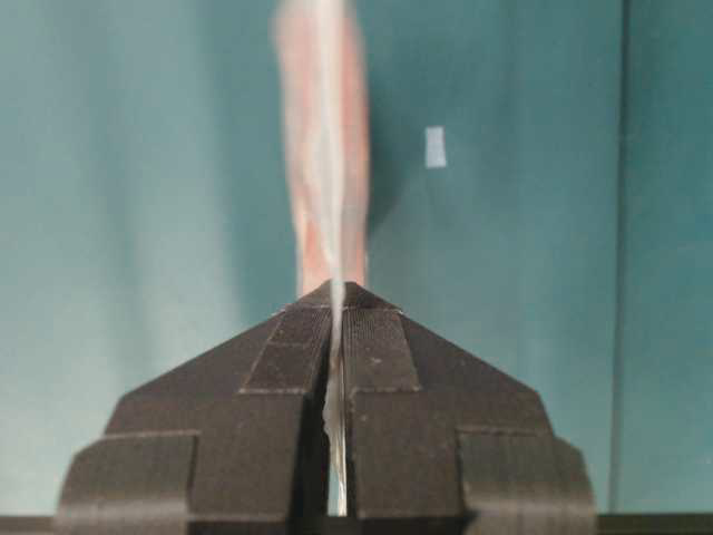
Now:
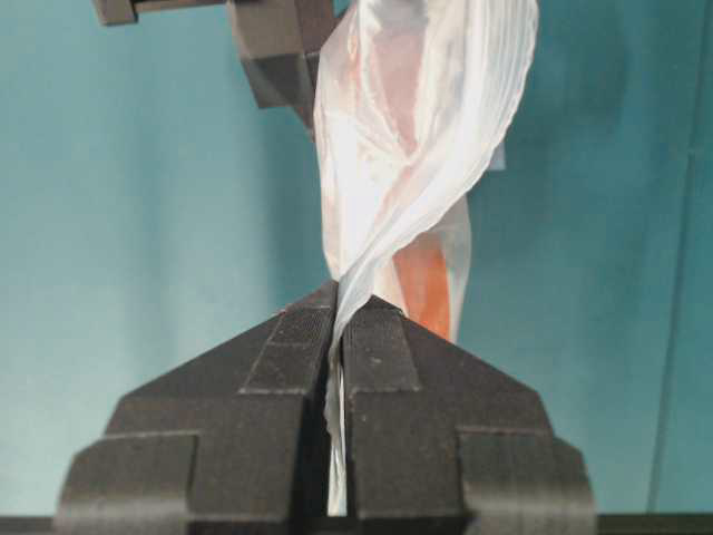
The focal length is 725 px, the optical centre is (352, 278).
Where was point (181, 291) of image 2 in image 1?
[152, 296]
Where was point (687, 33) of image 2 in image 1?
[608, 28]
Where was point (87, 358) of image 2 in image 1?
[70, 363]
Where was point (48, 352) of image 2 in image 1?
[34, 360]
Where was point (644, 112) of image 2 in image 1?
[574, 104]
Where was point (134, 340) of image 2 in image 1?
[112, 344]
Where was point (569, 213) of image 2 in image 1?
[511, 203]
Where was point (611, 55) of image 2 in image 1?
[537, 53]
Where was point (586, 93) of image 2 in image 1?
[517, 89]
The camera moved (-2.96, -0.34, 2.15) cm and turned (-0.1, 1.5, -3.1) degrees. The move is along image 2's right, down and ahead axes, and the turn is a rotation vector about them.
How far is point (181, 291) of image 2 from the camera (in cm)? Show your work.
Same point in image 1: (152, 296)
Lens distortion: small
With the camera's turn undone = (152, 296) rotated by (0.1, -1.5, 3.1) degrees = (131, 283)
Parallax in x = 131 - 181 = -50 px
Pixels from centre = 131 - 352 = -221 px
Depth = (focal length * move right - pixels from centre * move ahead) / parallax = (725 * (-2.96) - (-221) * 2.15) / (-50) = (-2146 - (-475.15)) / (-50) = -1670.85 / (-50) = 33.4 cm
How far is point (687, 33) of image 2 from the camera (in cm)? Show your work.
Same point in image 1: (608, 28)
Lens distortion: small
With the camera's turn undone = (608, 28) rotated by (0.1, -1.5, 3.1) degrees = (600, 42)
Parallax in x = 600 - 687 = -87 px
Pixels from centre = 600 - 352 = 248 px
Depth = (focal length * move right - pixels from centre * move ahead) / parallax = (725 * (-2.96) - 248 * 2.15) / (-87) = (-2146 - 533.2) / (-87) = -2679.2 / (-87) = 30.8 cm
